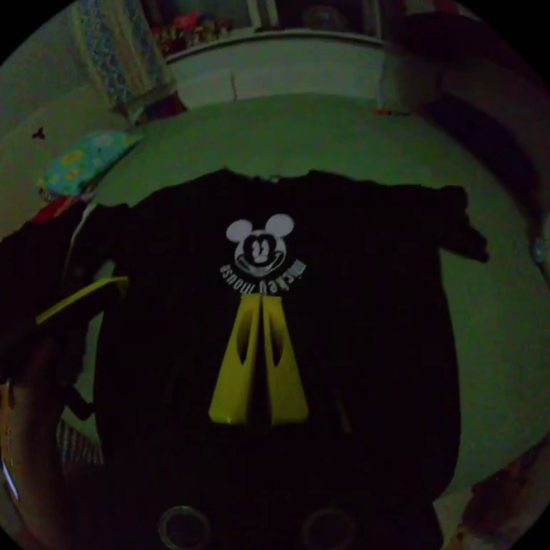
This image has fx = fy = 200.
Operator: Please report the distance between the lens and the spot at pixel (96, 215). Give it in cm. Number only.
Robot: 39
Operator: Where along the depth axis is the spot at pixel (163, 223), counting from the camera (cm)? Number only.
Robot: 41
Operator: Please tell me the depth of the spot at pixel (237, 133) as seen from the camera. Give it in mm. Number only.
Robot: 653
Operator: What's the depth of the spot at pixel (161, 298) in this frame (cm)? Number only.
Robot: 32
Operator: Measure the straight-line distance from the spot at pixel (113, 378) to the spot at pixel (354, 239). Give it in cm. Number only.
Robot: 48
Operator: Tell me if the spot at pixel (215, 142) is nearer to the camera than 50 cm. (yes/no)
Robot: no
